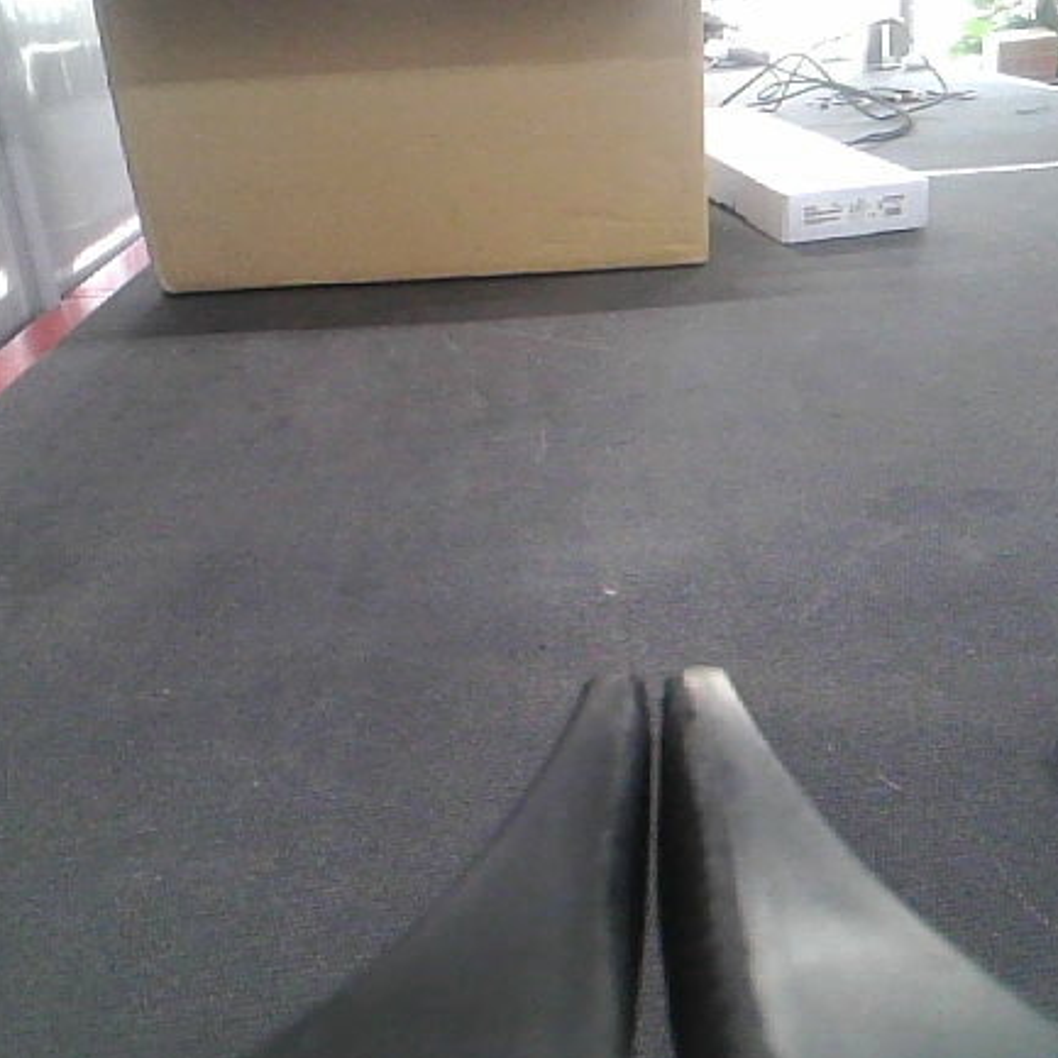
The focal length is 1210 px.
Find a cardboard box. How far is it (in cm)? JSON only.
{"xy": [377, 120], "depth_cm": 95.7}
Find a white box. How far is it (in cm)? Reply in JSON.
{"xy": [800, 186], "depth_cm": 108.0}
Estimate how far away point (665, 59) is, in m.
0.95
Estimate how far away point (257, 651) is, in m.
0.48
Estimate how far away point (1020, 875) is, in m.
0.35
